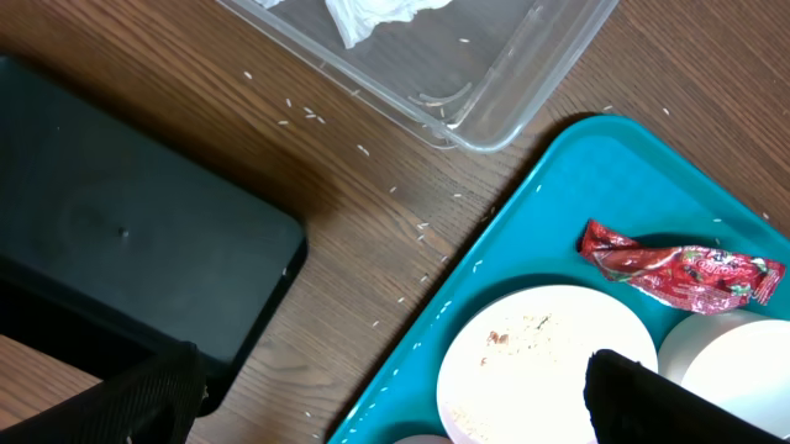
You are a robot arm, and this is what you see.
For the white bowl @ x=509, y=392 to get to the red foil wrapper, it must be dragged across the image to the right.
Along the image's vertical axis, the white bowl @ x=509, y=392 is displaced from the red foil wrapper in this direction: down.
